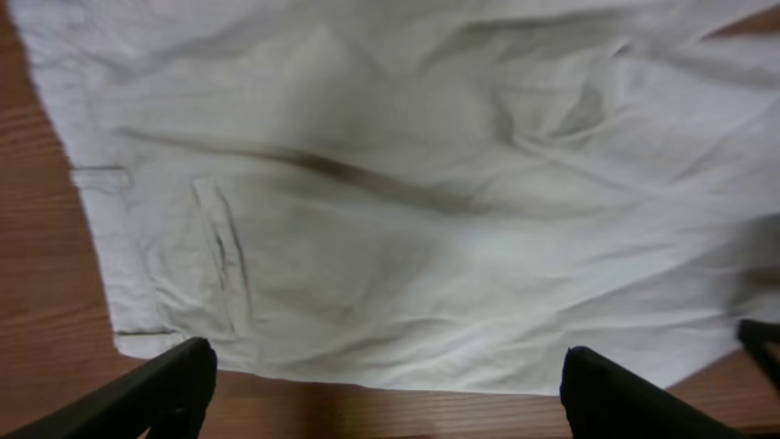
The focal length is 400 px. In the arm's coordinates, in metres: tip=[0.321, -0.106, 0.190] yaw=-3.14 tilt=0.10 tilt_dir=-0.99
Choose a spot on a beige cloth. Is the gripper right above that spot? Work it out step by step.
Beige cloth: pixel (402, 209)
Spot straight below the gripper: (405, 170)
Gap right in the picture ≈ -0.001 m
Gap up in the picture ≈ -0.028 m
Picture right, in the arm's axes = (cos(yaw), sin(yaw)) = (cos(-3.14), sin(-3.14)) = (-1.000, -0.002)
Picture up, in the arm's axes = (-sin(yaw), cos(yaw)) = (0.002, -1.000)
Move = gap right · picture right + gap up · picture up = -0.001 · (-1.000, -0.002) + (-0.028) · (0.002, -1.000) = (0.001, 0.028) m
Target = tip + move = (0.321, -0.106) + (0.001, 0.028) = (0.322, -0.078) m
Length of the move = √(0.001² + 0.028²) = 0.028 m
Lined up (within 0.02 m)? 0.028 ≥ 0.02, so no
